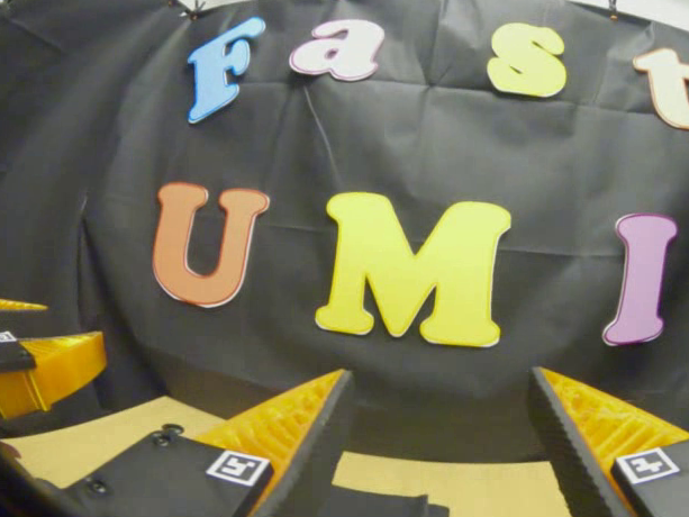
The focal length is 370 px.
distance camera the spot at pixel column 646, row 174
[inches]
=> 22.9 inches
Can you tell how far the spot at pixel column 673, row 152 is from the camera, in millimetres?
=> 564 millimetres
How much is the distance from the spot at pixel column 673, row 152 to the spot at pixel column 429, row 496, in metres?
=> 1.053 metres
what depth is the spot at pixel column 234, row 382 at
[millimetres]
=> 758 millimetres
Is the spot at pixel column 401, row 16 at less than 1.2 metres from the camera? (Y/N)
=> Y
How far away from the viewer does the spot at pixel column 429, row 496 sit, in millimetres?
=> 559 millimetres
